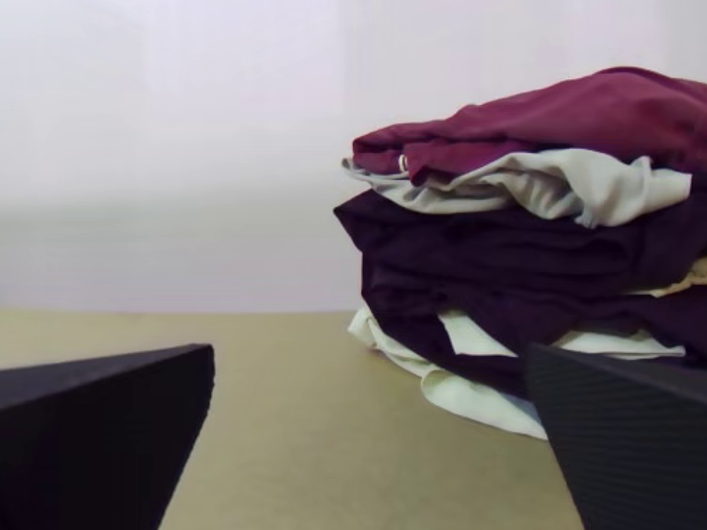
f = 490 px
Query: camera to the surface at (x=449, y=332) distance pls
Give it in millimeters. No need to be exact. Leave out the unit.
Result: 358
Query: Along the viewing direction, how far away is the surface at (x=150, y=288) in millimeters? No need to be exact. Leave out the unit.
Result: 694
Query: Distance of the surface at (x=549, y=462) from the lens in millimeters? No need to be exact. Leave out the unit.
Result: 275
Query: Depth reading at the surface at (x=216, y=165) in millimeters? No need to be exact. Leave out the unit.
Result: 640
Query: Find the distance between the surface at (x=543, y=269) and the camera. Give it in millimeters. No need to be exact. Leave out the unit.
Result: 291
